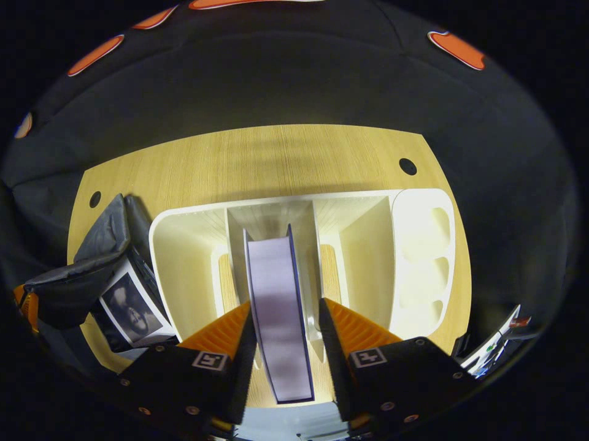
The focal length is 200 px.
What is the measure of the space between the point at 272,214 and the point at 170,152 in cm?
41.7

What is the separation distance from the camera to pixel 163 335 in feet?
0.77

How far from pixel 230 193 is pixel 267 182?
7.9 cm

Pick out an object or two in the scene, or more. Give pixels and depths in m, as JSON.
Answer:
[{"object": "cream plastic bookshelf", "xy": [183, 275], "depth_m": 0.222}, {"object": "purple-edged upright book", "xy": [281, 305], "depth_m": 0.124}]

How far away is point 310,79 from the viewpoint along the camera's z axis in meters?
0.27

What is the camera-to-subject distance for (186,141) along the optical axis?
425 millimetres

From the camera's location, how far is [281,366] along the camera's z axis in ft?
0.36

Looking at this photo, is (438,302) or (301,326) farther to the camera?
(438,302)

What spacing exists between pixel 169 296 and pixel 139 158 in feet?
1.55

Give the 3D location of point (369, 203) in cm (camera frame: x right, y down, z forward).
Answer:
(8.0, -2.1, 19.9)

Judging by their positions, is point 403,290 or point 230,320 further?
point 403,290

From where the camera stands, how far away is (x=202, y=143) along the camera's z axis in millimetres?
422

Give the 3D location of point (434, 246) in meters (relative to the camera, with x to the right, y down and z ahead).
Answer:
(0.165, 0.033, 0.187)

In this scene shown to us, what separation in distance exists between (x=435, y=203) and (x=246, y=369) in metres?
0.25

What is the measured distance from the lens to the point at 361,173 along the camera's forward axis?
16.00 inches

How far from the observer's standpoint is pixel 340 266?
33.0 cm

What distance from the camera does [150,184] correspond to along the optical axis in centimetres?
37.8

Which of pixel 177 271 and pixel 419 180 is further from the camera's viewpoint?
pixel 419 180
